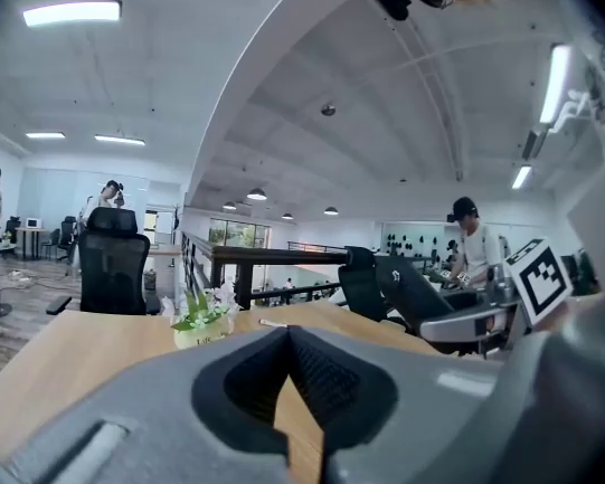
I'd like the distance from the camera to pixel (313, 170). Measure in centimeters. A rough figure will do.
506 cm
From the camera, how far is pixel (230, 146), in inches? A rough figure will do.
148 in
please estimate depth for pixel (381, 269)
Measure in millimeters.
219 mm
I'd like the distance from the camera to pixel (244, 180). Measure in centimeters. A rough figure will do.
552 cm
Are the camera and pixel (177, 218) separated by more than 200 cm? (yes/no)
yes
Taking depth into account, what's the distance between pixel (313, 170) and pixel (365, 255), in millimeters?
4546 mm
